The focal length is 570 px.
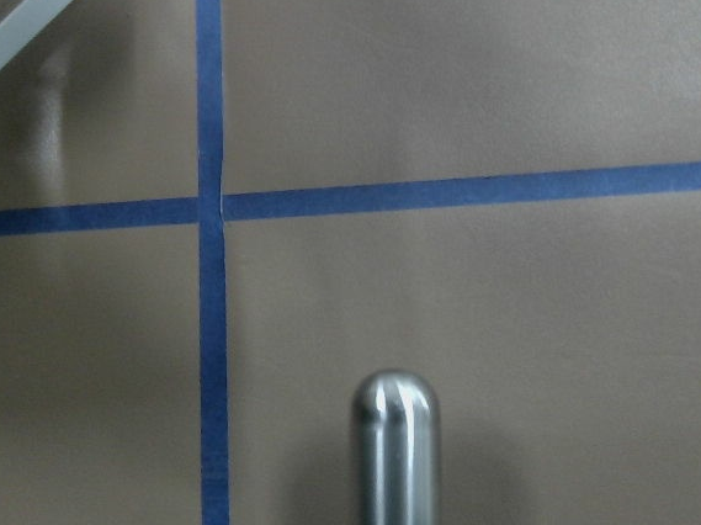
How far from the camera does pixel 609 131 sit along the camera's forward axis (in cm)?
19.6

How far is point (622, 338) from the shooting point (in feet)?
0.616

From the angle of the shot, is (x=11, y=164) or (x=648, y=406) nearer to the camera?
(x=648, y=406)

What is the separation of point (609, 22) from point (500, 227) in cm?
8.2

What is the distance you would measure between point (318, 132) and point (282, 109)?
1.6cm

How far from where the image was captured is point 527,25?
0.203 metres

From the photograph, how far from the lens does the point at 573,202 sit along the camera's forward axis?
19.4 cm

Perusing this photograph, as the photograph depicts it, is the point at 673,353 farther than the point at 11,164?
No

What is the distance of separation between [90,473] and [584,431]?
0.168 meters

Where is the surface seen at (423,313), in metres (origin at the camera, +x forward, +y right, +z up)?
(0.194, 0.025, -0.017)

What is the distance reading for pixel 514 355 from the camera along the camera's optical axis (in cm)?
19.0

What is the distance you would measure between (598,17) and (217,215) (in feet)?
0.496

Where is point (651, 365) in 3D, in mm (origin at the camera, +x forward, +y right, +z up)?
(186, 97, -33)

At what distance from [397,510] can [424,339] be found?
0.054m

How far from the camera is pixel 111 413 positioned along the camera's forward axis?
0.658 feet

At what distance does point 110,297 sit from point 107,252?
17 millimetres

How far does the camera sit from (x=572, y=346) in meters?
0.189

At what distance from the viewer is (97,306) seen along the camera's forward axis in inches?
8.10

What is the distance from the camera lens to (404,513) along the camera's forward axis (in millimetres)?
175

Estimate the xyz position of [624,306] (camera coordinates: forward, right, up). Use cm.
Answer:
(18.9, 9.0, -1.4)
